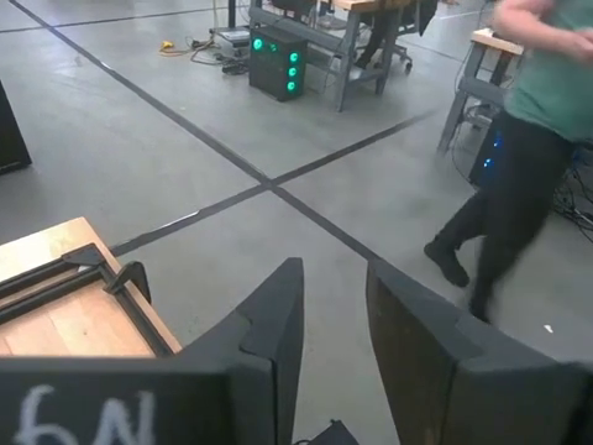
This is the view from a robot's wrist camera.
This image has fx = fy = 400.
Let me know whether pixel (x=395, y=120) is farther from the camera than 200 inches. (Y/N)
N

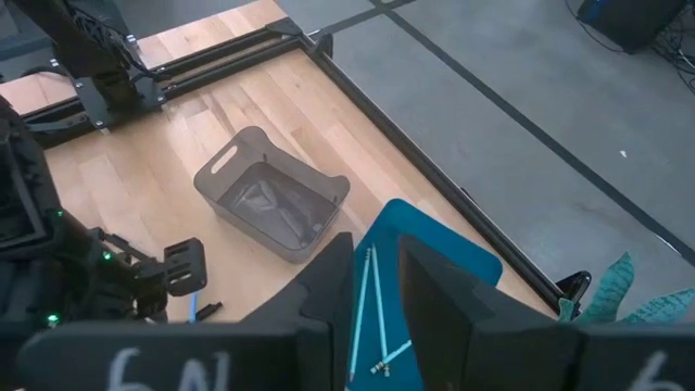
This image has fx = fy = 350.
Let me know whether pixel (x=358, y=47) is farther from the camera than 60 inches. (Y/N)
Y

